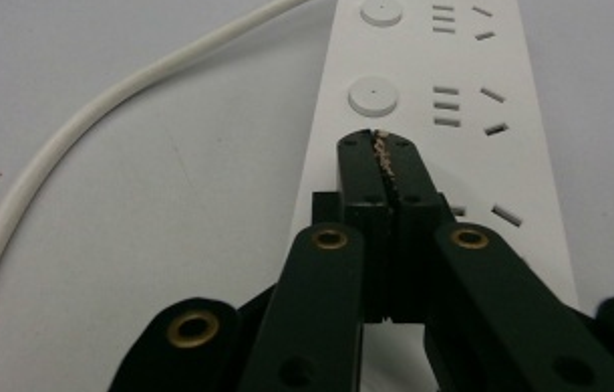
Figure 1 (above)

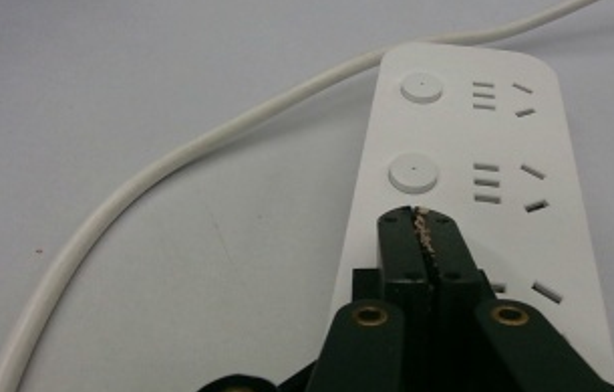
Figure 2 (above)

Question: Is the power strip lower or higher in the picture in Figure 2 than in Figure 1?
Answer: lower

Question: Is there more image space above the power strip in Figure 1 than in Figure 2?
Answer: no

